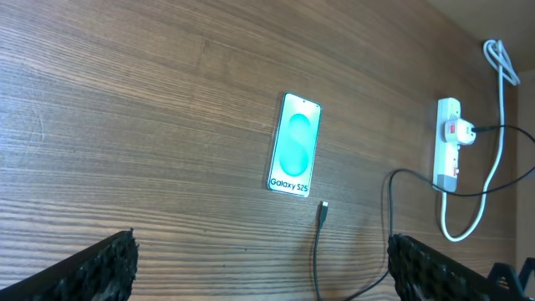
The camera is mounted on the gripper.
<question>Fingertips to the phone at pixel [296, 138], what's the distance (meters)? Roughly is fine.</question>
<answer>about 0.32 m</answer>
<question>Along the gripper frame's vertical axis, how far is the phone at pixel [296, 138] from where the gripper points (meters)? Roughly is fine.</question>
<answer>down: 0.09 m</answer>
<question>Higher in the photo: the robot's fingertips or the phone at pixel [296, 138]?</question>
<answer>the phone at pixel [296, 138]</answer>
